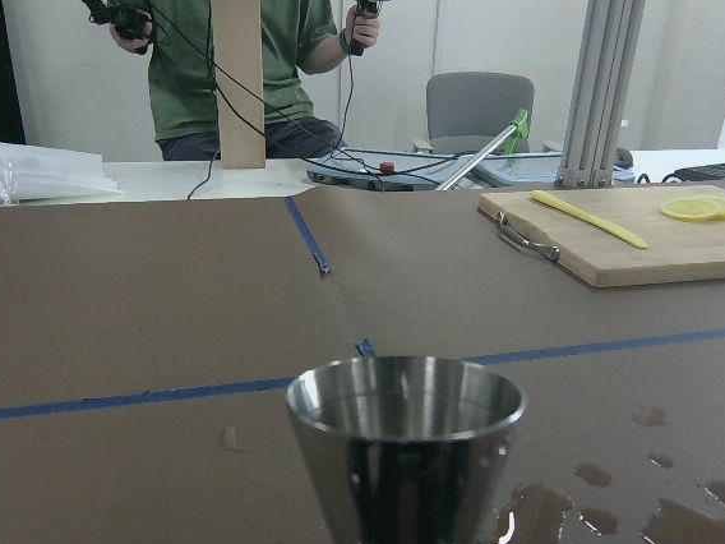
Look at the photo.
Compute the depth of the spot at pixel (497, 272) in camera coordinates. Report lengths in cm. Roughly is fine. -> 51cm
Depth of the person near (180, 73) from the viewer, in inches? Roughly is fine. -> 62in
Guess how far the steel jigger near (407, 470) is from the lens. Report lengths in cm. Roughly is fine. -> 15cm
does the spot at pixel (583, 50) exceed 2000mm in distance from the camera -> no
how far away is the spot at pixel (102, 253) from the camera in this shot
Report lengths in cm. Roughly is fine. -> 53cm
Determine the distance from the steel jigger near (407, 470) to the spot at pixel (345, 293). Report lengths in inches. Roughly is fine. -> 13in
